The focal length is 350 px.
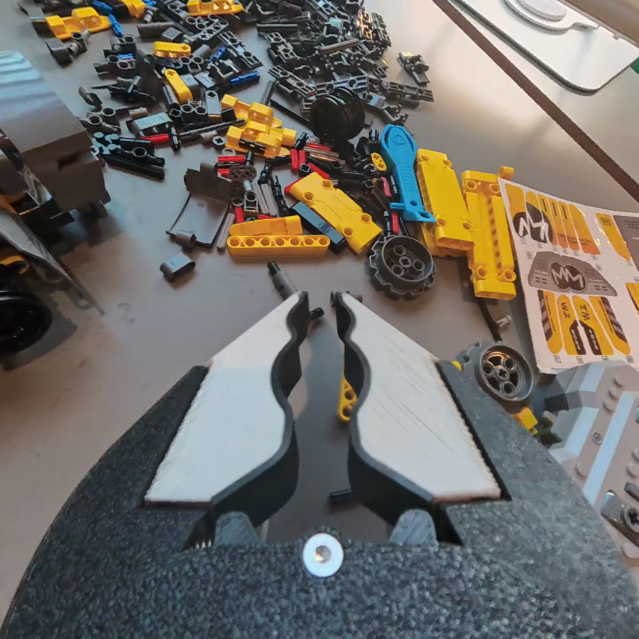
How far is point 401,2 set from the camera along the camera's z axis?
1.120ft

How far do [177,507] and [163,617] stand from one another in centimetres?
1.9

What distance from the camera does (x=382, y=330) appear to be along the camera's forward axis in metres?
0.110

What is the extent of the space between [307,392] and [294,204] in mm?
115

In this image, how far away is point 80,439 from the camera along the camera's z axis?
0.464ft

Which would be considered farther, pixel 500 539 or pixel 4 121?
pixel 4 121

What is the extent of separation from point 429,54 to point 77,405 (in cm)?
37.2

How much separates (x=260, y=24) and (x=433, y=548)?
344mm

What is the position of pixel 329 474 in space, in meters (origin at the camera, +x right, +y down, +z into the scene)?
(0.004, 0.069, 0.153)

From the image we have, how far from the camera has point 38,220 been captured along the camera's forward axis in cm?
15.1

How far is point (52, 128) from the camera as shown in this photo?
0.439 feet

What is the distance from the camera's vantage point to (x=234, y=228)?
191 mm

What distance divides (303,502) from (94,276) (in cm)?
14.4

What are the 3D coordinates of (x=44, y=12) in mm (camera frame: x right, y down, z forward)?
(-180, -201, 240)

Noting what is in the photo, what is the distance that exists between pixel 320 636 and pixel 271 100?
279 mm

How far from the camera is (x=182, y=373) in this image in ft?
0.524

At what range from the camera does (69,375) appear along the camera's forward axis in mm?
151

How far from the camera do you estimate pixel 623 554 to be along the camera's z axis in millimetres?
125

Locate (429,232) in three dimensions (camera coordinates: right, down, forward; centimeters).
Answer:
(6.7, -5.2, 21.4)
